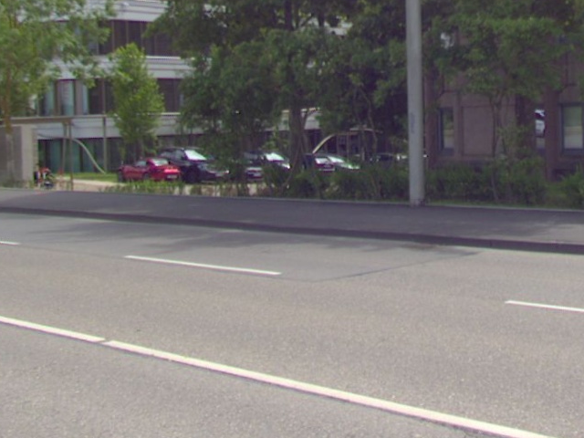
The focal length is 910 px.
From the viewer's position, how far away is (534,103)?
16.9 metres

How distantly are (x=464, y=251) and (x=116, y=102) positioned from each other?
124ft

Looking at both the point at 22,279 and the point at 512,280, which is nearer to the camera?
the point at 512,280

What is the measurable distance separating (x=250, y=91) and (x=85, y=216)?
14.8 feet

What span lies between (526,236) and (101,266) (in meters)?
5.63

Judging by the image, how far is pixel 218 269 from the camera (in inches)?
440

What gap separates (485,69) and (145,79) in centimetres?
3377

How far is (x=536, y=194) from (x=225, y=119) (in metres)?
7.53

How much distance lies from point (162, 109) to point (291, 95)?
1098 inches

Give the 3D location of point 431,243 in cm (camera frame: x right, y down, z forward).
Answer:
(198, 33, 1283)

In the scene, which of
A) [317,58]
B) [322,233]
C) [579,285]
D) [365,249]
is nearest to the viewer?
[579,285]

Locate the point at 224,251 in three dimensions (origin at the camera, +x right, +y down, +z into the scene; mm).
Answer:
(-933, 434, 13101)

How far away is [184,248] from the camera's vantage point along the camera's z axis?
1386cm

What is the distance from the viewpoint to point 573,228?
12894 mm

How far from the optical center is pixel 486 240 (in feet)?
40.0

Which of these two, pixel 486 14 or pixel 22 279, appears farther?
pixel 486 14

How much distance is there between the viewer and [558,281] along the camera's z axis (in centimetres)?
948

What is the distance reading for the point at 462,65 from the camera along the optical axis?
57.2 feet

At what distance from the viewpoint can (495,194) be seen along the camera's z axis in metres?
17.1

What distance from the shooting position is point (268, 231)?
1531cm

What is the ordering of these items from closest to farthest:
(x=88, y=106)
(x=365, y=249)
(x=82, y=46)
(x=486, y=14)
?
(x=365, y=249) → (x=486, y=14) → (x=82, y=46) → (x=88, y=106)

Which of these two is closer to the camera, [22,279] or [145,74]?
[22,279]

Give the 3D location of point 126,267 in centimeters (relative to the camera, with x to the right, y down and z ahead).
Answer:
(-201, 56, 1153)
